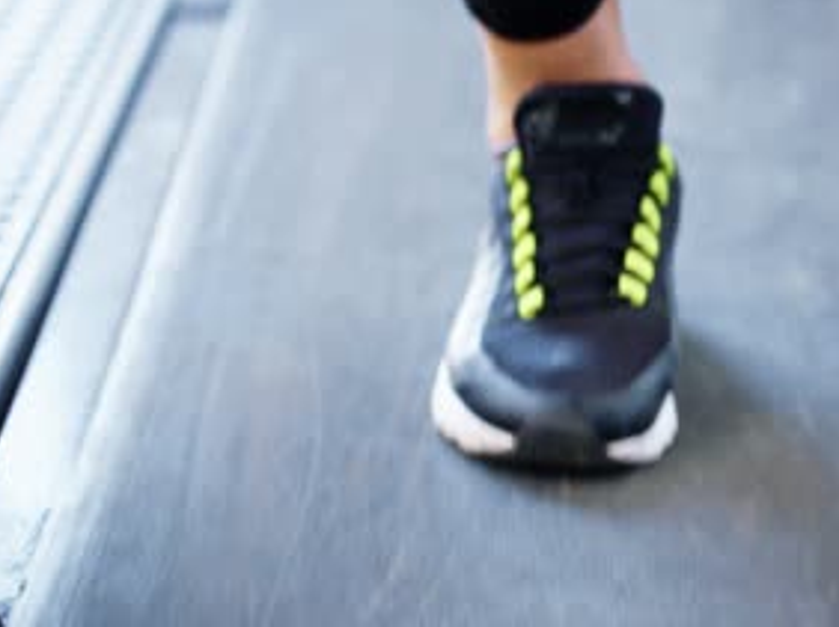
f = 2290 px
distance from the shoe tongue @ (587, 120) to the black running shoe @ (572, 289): 7.9 centimeters.
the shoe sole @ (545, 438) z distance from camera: 101.5 centimeters.
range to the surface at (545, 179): 105.6 centimeters.
